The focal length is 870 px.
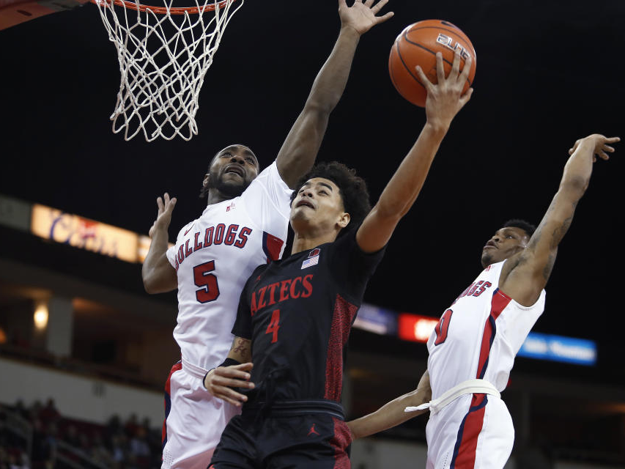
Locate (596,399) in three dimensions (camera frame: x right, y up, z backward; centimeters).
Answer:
(798, -465, -2443)

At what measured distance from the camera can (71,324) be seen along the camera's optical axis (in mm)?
19252

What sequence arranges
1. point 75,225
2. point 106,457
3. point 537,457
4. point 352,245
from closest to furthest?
point 352,245 < point 106,457 < point 75,225 < point 537,457

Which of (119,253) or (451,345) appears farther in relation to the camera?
(119,253)

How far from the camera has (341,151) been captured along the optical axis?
50.3 feet

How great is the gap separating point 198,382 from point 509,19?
1000 centimetres

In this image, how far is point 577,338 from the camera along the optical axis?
74.8 feet

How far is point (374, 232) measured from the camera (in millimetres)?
2971

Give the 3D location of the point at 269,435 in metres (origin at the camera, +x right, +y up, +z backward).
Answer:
(-0.14, -0.66, -2.83)

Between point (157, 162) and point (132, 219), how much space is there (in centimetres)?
251

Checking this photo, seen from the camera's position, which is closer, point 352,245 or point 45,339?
point 352,245

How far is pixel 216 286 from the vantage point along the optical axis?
11.7 ft

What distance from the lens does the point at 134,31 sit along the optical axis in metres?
10.4

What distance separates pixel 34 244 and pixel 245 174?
1406 cm

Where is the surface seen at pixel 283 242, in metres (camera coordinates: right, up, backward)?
(-0.13, -0.04, -3.73)

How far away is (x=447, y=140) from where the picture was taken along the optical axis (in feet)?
49.4

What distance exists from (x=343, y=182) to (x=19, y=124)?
1404 centimetres

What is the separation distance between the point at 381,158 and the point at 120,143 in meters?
4.77

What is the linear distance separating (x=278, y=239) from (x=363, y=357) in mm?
19448

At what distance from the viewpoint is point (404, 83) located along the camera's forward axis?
326cm

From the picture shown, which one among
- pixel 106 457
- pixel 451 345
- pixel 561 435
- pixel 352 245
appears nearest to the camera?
pixel 352 245

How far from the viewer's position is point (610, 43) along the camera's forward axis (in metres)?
12.5

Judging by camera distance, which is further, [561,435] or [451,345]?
[561,435]
